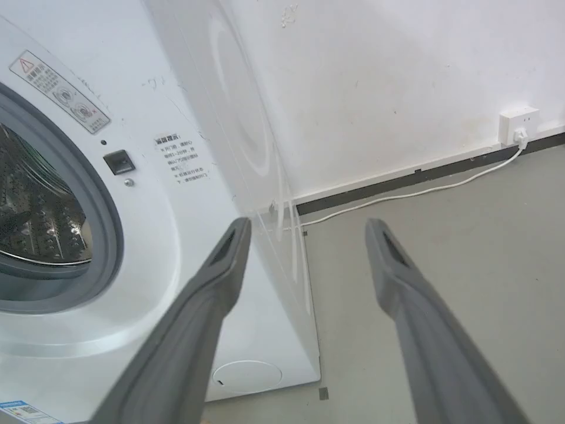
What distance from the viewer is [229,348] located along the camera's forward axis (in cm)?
43.0

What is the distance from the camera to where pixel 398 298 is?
0.080m

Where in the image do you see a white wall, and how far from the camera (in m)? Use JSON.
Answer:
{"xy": [395, 71], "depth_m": 0.713}

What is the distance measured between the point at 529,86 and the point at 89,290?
1100 mm

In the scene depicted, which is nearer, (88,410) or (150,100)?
(150,100)

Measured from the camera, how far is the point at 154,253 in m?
0.351

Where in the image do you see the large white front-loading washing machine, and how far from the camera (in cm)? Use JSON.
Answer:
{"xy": [189, 176], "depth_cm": 27.3}

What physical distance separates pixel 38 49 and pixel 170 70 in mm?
110

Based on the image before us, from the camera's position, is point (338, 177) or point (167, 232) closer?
point (167, 232)

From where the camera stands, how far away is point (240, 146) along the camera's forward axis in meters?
0.361

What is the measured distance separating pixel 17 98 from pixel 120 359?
36.8cm

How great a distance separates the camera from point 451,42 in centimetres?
67.7

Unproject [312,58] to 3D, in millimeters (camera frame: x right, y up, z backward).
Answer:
(75, 381, -704)

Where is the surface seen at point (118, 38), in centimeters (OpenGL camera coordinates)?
(-12.0, 12.7, -21.2)

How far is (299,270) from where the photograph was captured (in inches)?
22.95

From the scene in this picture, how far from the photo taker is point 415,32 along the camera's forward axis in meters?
0.666

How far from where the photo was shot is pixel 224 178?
27.7 cm

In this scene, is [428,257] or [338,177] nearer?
[428,257]

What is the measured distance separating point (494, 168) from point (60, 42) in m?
1.002
